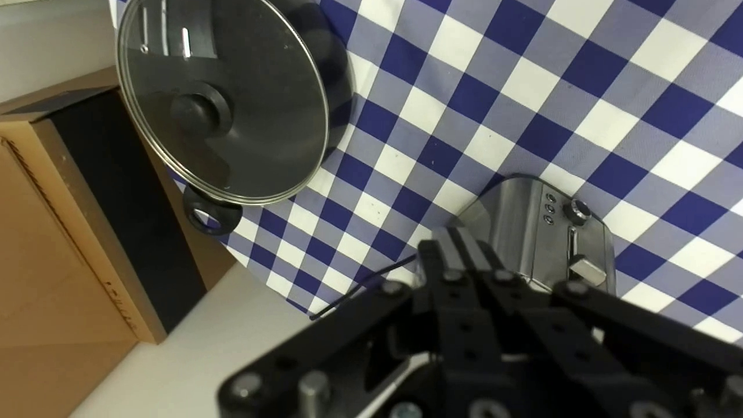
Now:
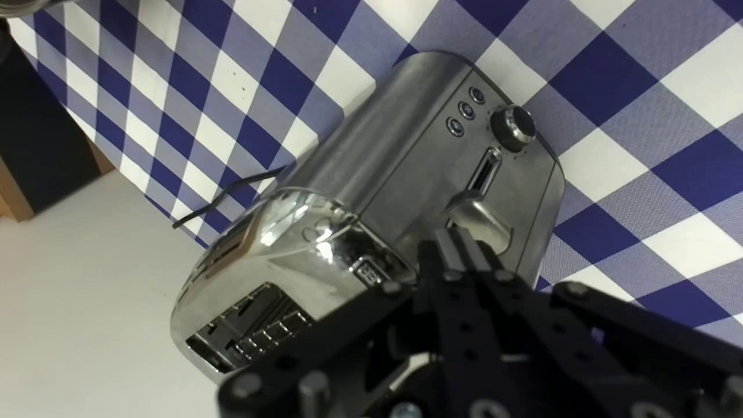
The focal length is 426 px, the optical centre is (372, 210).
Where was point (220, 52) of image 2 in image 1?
[363, 193]
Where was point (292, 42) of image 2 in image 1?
[416, 181]
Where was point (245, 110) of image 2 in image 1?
[379, 225]
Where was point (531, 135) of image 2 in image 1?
[588, 215]
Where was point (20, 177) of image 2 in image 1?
[156, 307]
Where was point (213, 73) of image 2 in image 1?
[356, 206]
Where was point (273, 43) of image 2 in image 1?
[402, 183]
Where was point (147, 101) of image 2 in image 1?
[299, 231]
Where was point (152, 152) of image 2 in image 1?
[298, 265]
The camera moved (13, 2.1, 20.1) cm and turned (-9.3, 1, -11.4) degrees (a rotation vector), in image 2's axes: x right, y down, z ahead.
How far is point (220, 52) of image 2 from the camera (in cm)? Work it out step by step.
In image 1: (363, 193)
Lens distortion: small
With the camera's turn undone = (363, 193) rotated by (9.3, -1, 11.4) degrees = (366, 121)
Shift in x = 366 - 220 = 146 px
Pixels from centre = 366 - 372 = -6 px
Depth = (focal length * move right - pixels from centre * move ahead) / shift = (426 * 13 - (-6) * 20.1) / 146 = (5538 - (-120.6)) / 146 = 5658.6 / 146 = 38.8 cm
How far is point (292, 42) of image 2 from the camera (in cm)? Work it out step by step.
In image 1: (416, 181)
Lens distortion: small
With the camera's turn undone = (416, 181) rotated by (9.3, -1, 11.4) degrees = (421, 120)
Shift in x = 421 - 292 = 129 px
Pixels from centre = 421 - 372 = 49 px
Depth = (focal length * move right - pixels from centre * move ahead) / shift = (426 * 13 - 49 * 20.1) / 129 = (5538 - 984.9) / 129 = 4553.1 / 129 = 35.3 cm
